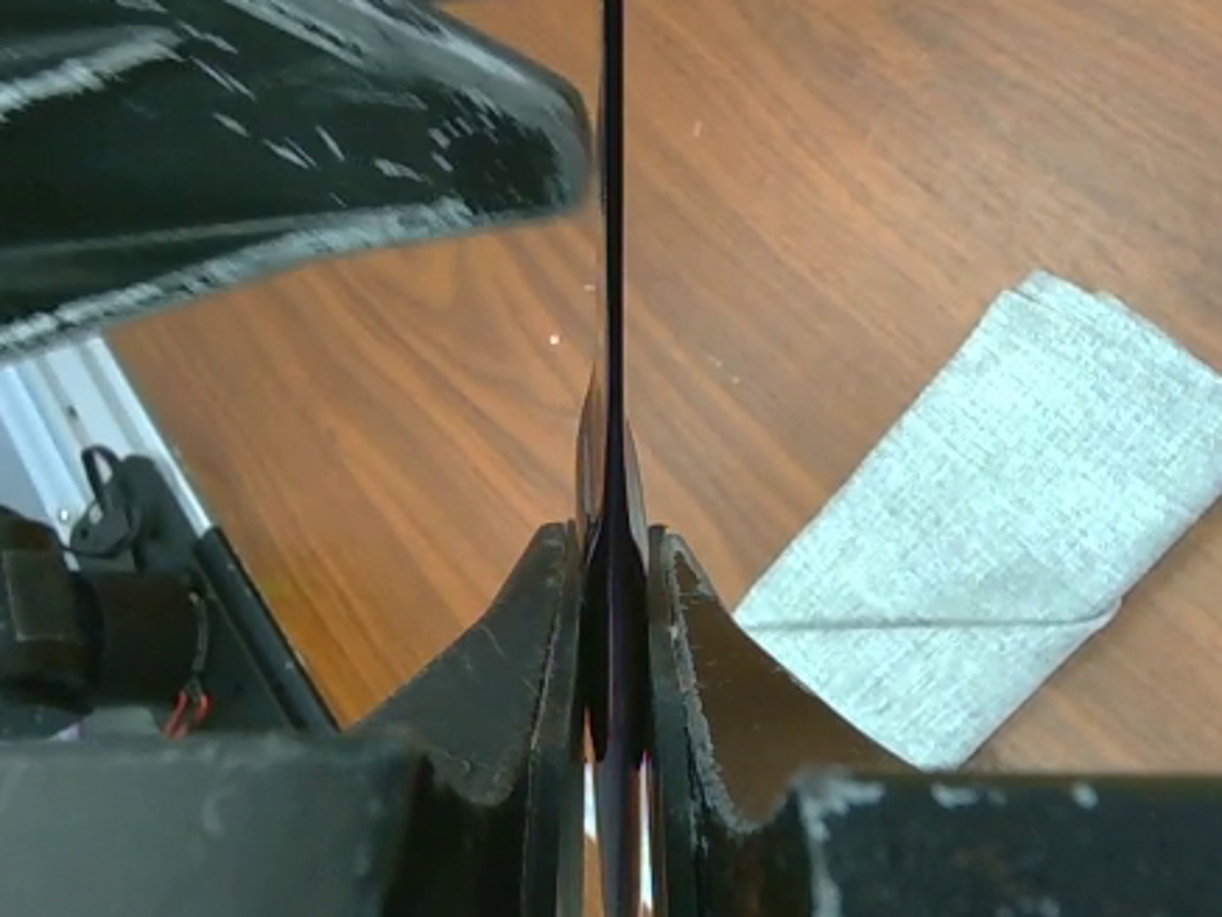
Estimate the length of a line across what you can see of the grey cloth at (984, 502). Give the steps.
True size: about 8.6 cm
Edge pixels: (896, 427), (1111, 611)
Size in pixels = sqrt((1111 - 896)^2 + (611 - 427)^2) = 283 px
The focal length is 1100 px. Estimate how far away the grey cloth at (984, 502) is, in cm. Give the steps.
Distance from the camera = focal length * true size / size in pixels = 1100 * 8.6 / 283 = 33.4 cm
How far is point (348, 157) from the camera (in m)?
0.098
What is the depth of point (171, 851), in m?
0.032
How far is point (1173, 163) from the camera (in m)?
0.348
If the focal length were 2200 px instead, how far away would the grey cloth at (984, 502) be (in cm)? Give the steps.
Distance from the camera = focal length * true size / size in pixels = 2200 * 8.6 / 283 = 66.9 cm
